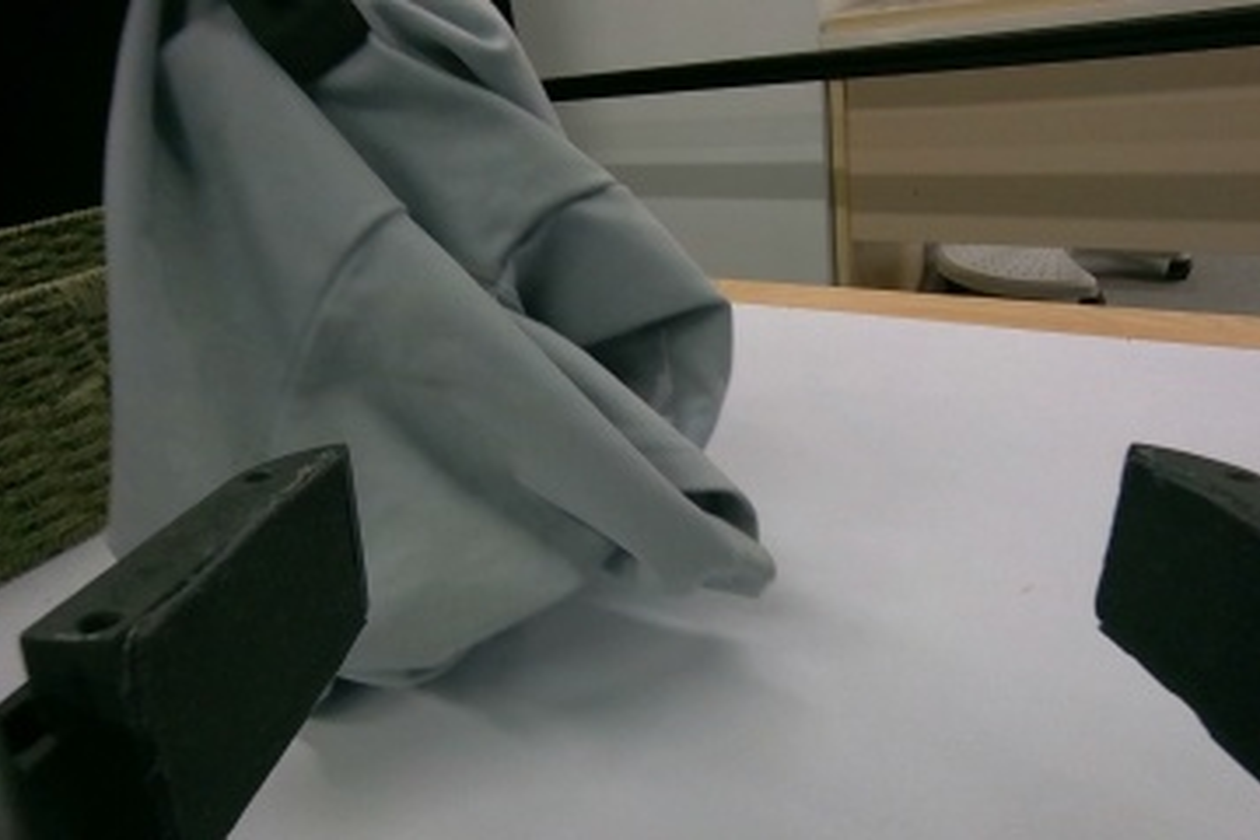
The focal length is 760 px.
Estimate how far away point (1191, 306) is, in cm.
180.8
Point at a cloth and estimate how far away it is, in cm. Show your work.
Location: (407, 351)
Edge pixels: (114, 344), (730, 337)
Size in pixels = sqrt((730 - 114)^2 + (344 - 337)^2) = 616 px
Physical size ≈ 17.7 cm
Depth = focal length * physical size / size in pixels = 760 * 17.7 / 616 = 21.8 cm
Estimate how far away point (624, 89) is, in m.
1.34
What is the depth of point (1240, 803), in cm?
18.9
